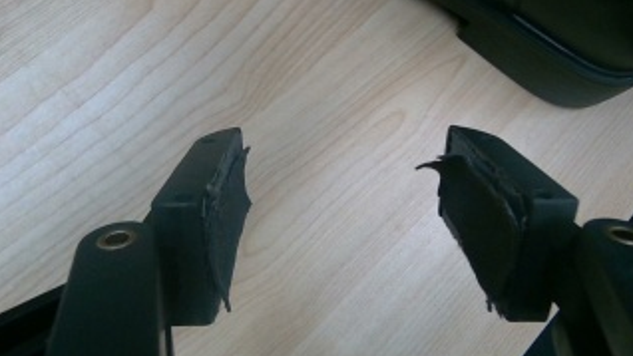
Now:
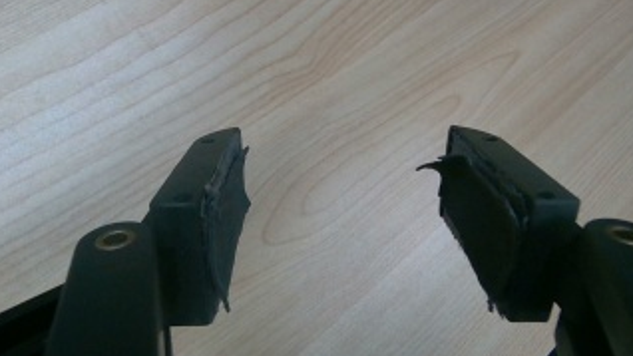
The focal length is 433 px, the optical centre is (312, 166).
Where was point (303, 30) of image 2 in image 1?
[232, 65]
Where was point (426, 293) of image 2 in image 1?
[380, 320]
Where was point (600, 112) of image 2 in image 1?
[560, 107]
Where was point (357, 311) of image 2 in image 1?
[308, 345]
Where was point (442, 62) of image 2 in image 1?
[383, 78]
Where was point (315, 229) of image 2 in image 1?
[259, 269]
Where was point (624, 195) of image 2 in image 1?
[590, 193]
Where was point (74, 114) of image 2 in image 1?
[8, 183]
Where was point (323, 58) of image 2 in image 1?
[255, 91]
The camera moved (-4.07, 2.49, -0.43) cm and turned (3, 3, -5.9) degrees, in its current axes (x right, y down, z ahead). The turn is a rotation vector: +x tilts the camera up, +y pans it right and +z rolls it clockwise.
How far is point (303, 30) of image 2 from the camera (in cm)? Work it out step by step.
Same point in image 1: (232, 65)
Lens distortion: small
With the camera's turn undone = (232, 65) rotated by (-3, -3, 5.9) degrees = (219, 79)
Shift in x = 219 − 303 = -84 px
Pixels from centre = 219 − 312 = -93 px
Depth = (focal length × move right − pixels from centre × move ahead) ÷ shift = (433 × (-4.07) − (-93) × (-0.43)) ÷ (-84) = (-1762.31 − 39.99) ÷ (-84) = -1802.3 ÷ (-84) = 21.5 cm
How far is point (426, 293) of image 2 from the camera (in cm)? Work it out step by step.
Same point in image 1: (380, 320)
Lens distortion: small
With the camera's turn undone = (380, 320) rotated by (-3, -3, 5.9) degrees = (341, 350)
Shift in x = 341 − 426 = -85 px
Pixels from centre = 341 − 312 = 29 px
Depth = (focal length × move right − pixels from centre × move ahead) ÷ shift = (433 × (-4.07) − 29 × (-0.43)) ÷ (-85) = (-1762.31 − (-12.47)) ÷ (-85) = -1749.84 ÷ (-85) = 20.6 cm
